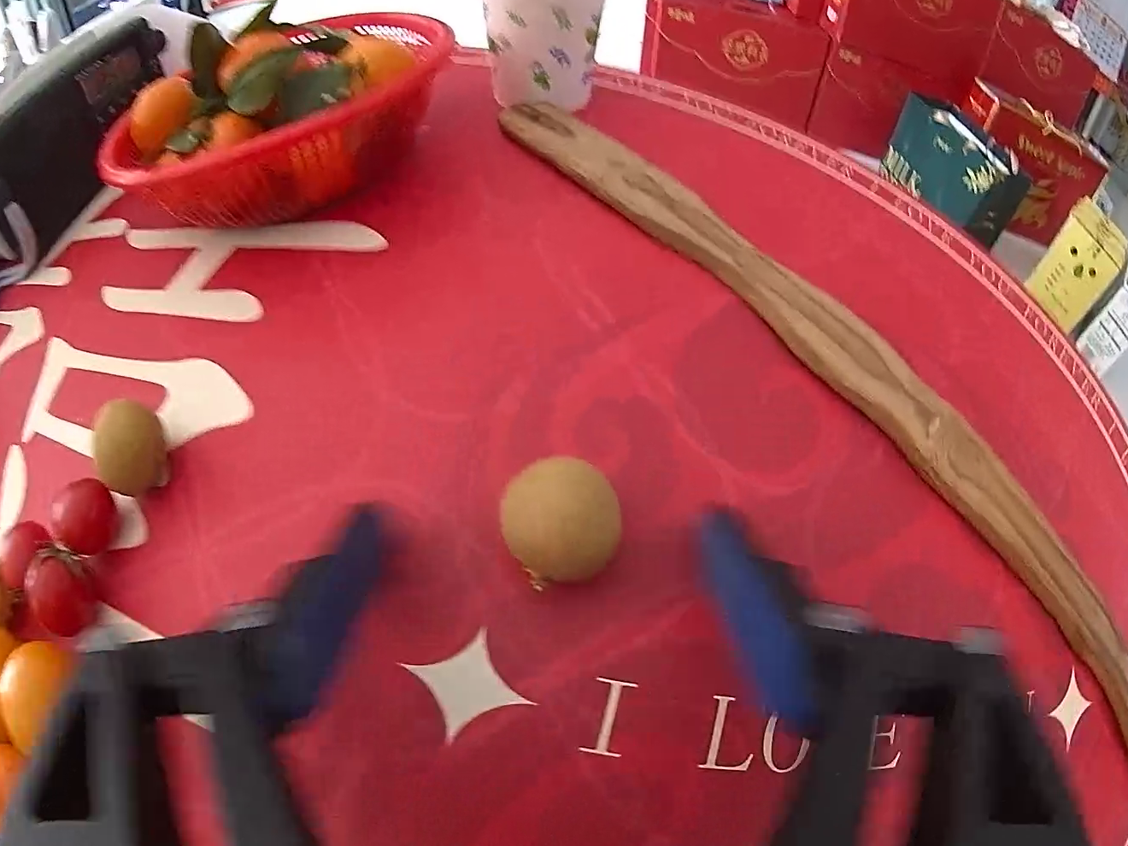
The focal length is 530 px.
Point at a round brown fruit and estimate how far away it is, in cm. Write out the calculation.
Position in the image: (561, 531)
Edges: (550, 456), (571, 582)
Size in pixels = √((571 - 550)² + (582 - 456)²) = 128 px
Actual size ≈ 2.7 cm
Distance from the camera = focal length × actual size / size in pixels = 530 × 2.7 / 128 = 11.2 cm
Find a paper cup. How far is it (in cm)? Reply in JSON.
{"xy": [544, 25], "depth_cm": 20.1}
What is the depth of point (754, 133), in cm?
24.2
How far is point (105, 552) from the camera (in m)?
0.11
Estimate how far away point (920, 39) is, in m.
0.76
